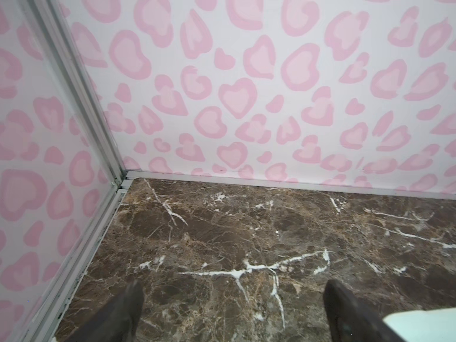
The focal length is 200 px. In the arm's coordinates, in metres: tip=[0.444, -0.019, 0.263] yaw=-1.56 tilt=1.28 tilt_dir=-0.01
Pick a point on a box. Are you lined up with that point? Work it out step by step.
Box: pixel (447, 328)
Spot straight below the gripper: below the picture
Error right in the picture ≈ 0.340 m
Error up in the picture ≈ 0.031 m
Picture right, in the arm's axes = (cos(yaw), sin(yaw)) = (cos(-1.56), sin(-1.56)) = (0.011, -1.000)
Picture up, in the arm's axes = (-sin(yaw), cos(yaw)) = (1.000, 0.011)
Move = error right × picture right + error up × picture up = 0.340 × (0.011, -1.000) + 0.031 × (1.000, 0.011) = (0.035, -0.340) m
Goal = tip + move = (0.444, -0.019) + (0.035, -0.340) = (0.479, -0.359) m
Distance to move = √(0.035² + (-0.340)²) = 0.342 m
Lined up (within 0.02 m)? 0.342 ≥ 0.02, so no
